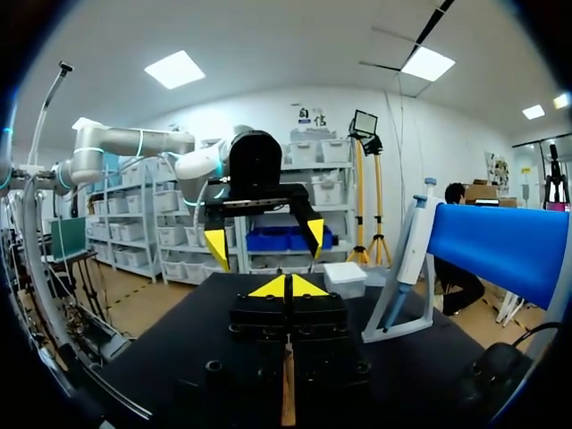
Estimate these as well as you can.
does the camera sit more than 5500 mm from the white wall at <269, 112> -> Nope
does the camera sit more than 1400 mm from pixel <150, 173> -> Yep
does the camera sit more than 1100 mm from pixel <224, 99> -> Yep
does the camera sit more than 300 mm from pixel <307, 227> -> Nope
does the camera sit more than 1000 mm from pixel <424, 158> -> Yep
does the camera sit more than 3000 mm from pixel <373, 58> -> Nope
